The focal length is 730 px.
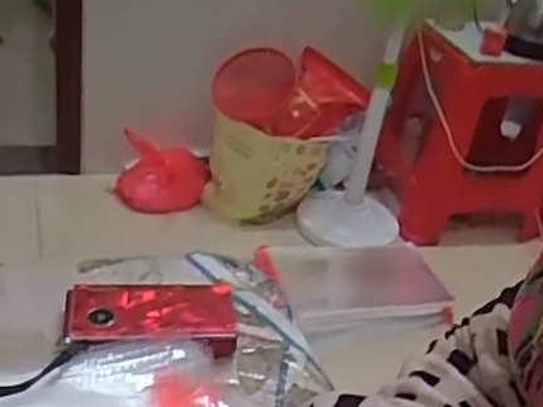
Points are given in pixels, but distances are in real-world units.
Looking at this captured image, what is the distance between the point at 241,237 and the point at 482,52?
0.83 m

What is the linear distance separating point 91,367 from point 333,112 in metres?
1.78

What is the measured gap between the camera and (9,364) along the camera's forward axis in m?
0.43

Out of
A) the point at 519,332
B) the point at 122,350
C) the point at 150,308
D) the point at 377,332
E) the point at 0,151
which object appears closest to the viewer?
the point at 519,332

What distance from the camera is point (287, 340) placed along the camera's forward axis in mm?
479

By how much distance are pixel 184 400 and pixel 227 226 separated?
5.633 ft

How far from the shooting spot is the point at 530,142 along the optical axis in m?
2.54

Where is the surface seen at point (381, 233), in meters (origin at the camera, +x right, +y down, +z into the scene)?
(0.305, 0.085, 2.055)

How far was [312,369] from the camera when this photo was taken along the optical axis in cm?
46.2

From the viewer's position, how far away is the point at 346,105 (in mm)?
2147

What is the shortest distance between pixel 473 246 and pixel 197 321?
1796mm

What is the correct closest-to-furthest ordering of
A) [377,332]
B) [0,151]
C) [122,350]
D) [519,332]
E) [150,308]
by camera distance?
[519,332] < [122,350] < [150,308] < [377,332] < [0,151]

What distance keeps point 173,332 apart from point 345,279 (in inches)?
51.49

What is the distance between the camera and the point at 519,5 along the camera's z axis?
2078 millimetres

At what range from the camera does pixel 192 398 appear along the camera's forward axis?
1.256 ft

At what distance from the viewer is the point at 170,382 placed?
1.275ft

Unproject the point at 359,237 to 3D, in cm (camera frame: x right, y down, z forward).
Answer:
(24.3, 9.5, 204.1)

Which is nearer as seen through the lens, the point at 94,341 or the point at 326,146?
the point at 94,341

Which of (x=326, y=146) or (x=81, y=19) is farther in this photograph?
(x=326, y=146)

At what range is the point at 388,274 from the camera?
177.7 cm

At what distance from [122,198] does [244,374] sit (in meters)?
1.64

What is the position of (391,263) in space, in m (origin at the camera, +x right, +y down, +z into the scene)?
(0.298, 0.149, 1.840)

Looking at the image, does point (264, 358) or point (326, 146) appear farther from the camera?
point (326, 146)
